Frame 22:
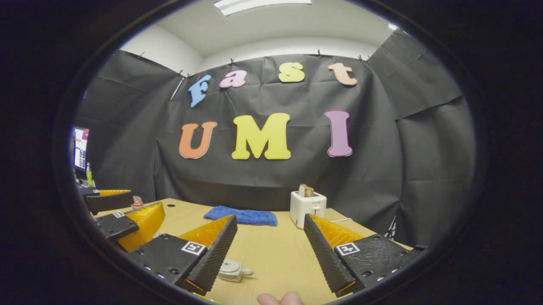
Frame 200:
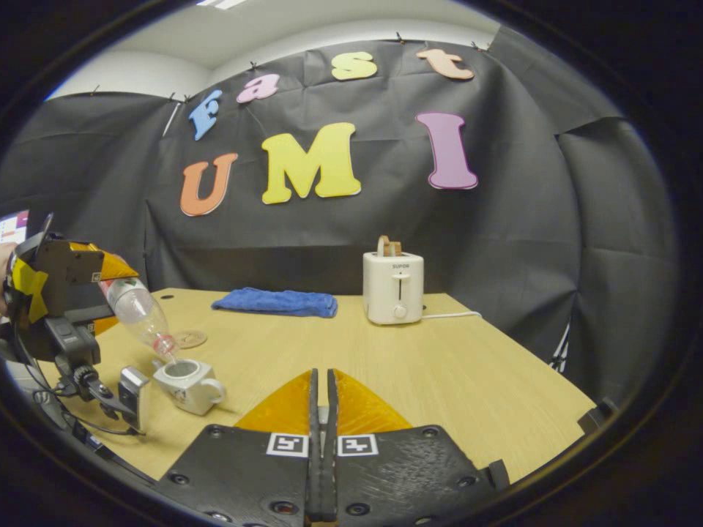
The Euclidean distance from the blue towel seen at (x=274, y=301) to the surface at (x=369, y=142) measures 25.0 inches.
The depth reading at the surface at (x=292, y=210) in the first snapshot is 24.7 inches.
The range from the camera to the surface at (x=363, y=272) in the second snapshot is 24.9 inches.
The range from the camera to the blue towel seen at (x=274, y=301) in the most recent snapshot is 24.3 inches.
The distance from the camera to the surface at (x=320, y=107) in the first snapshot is 29.3 inches.
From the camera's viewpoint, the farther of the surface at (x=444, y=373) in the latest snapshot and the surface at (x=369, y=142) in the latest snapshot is the surface at (x=369, y=142) in the latest snapshot.
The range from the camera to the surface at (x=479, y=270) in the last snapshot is 25.2 inches.
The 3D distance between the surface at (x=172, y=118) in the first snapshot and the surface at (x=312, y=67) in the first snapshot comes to 49.8 inches.
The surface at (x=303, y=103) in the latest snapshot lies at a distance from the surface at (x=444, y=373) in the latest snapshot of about 41.5 inches.
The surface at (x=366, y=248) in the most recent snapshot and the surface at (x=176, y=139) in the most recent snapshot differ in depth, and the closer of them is the surface at (x=366, y=248) in the most recent snapshot.
